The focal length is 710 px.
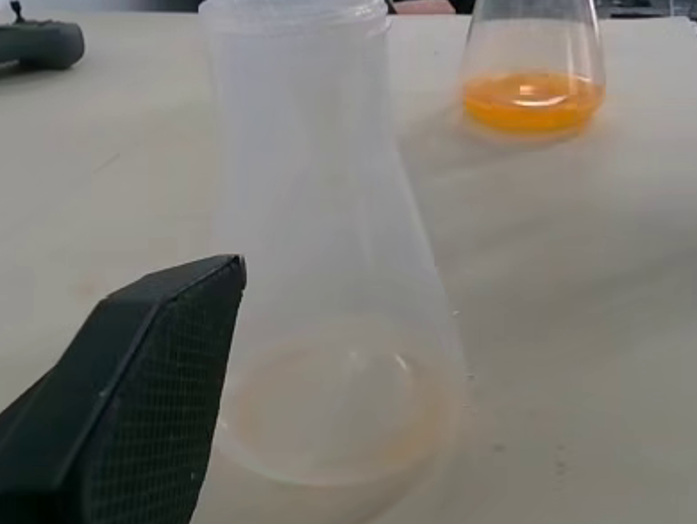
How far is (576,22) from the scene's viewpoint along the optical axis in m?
0.383

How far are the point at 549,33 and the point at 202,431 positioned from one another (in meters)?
0.361

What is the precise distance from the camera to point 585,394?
221 millimetres

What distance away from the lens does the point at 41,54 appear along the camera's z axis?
610 mm

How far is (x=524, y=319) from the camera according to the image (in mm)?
257

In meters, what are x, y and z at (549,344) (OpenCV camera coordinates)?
(0.071, 0.029, 0.244)

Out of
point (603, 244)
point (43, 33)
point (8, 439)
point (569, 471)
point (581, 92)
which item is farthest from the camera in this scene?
point (43, 33)

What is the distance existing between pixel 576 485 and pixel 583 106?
285 millimetres

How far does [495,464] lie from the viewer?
0.200 meters

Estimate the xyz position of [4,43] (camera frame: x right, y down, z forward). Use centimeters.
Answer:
(-27.4, -17.6, 59.2)

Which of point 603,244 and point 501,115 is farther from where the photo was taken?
point 501,115

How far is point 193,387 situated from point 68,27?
0.622 meters

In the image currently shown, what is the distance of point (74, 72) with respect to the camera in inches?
24.49

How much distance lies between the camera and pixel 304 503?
0.641 ft

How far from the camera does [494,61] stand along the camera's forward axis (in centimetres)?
41.0

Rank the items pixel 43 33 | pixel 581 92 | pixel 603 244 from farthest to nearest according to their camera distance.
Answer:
pixel 43 33
pixel 581 92
pixel 603 244

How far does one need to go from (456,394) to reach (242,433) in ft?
0.220

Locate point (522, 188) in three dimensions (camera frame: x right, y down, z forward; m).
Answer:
(0.092, -0.039, 0.364)

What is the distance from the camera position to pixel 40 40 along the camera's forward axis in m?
0.608

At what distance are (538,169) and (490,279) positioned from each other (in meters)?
0.127

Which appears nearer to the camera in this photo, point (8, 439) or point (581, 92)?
point (8, 439)

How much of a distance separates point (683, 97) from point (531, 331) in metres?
0.315
